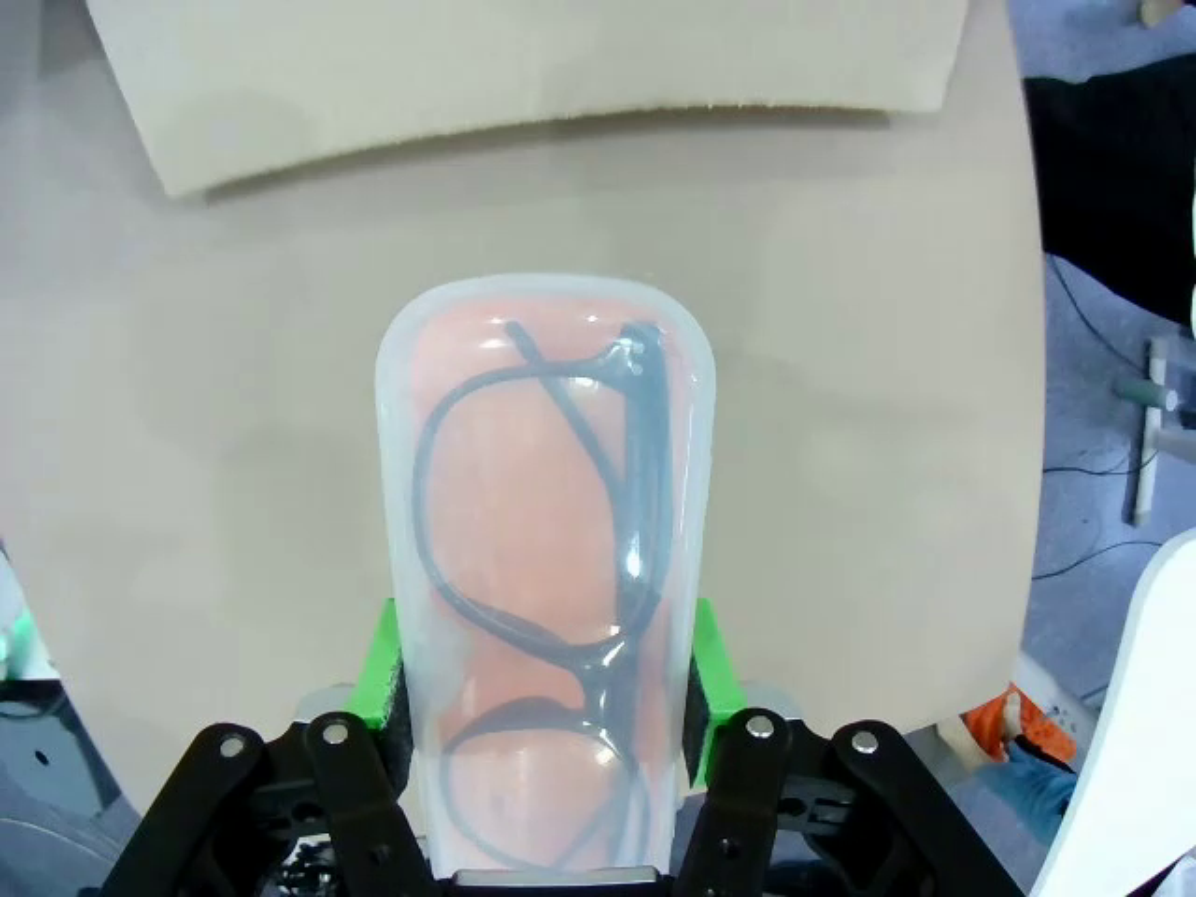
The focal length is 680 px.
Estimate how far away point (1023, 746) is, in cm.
143.6
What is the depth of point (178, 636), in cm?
30.5
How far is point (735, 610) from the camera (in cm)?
32.9
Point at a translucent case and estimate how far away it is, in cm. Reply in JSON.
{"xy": [546, 561], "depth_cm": 11.9}
